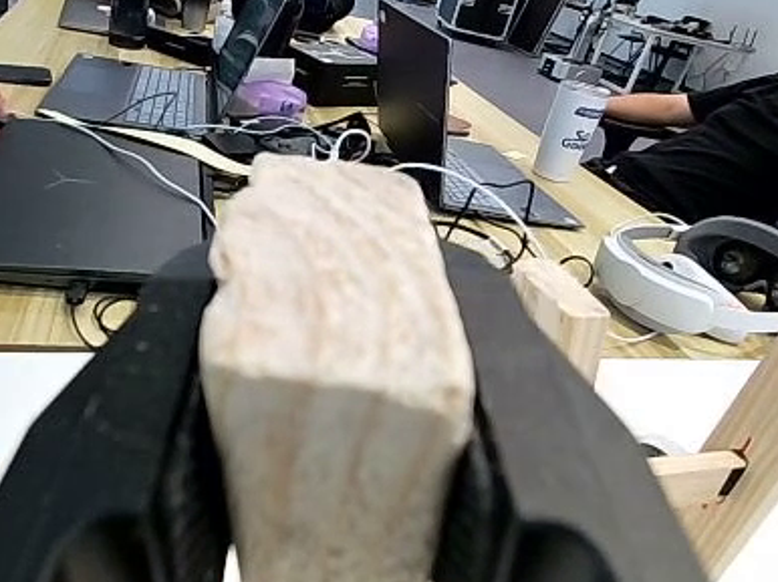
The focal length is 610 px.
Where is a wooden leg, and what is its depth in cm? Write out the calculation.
Pixel: (341, 377)
Edges: (212, 426), (470, 426)
Size in the image = 470 − 212 = 258 px
Physical size ≈ 2.6 cm
Distance = focal length × physical size ÷ size in the image = 610 × 2.6 ÷ 258 = 6.1 cm
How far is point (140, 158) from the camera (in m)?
0.772
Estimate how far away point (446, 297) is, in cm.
6.9
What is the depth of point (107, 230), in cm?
61.9
